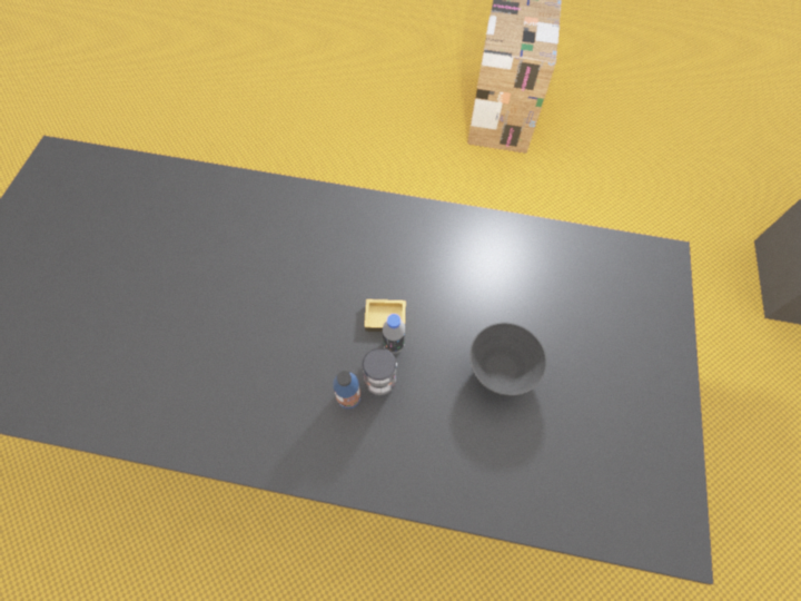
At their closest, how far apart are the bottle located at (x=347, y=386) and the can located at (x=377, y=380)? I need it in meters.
About 0.018 metres
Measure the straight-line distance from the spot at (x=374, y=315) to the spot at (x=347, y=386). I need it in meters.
About 0.250 metres
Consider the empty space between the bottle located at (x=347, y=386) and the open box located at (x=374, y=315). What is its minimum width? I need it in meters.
About 0.141 metres
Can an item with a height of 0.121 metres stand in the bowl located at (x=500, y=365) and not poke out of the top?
No
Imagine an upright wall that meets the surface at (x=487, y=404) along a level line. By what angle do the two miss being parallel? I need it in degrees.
About 90°
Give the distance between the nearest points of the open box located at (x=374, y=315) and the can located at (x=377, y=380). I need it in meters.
About 0.086 metres
